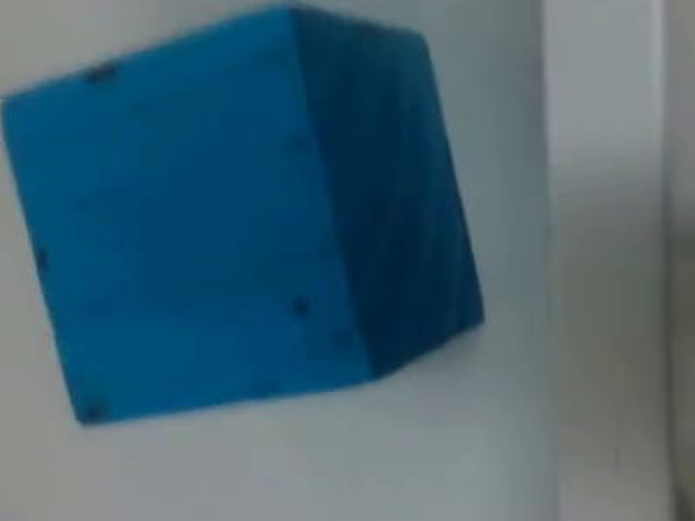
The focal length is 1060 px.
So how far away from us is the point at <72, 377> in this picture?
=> About 5.9 inches
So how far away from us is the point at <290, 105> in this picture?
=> About 5.1 inches
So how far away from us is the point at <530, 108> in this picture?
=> About 6.8 inches
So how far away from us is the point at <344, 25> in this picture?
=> About 5.6 inches
